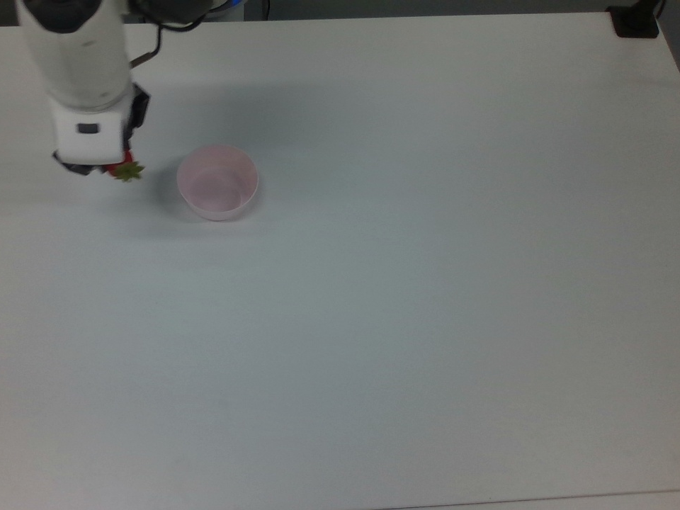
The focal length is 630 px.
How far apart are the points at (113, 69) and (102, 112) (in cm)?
6.7
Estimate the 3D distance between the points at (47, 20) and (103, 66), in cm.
6.3
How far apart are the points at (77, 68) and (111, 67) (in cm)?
3.3
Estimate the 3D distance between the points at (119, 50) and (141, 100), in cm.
21.1
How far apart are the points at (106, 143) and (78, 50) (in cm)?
12.5
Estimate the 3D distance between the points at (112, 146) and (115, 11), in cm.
14.7
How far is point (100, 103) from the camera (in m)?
0.607
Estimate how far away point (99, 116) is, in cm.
62.3
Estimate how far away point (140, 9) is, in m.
0.590
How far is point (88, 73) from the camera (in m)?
0.547
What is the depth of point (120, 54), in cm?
56.1
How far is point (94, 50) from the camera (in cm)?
52.2
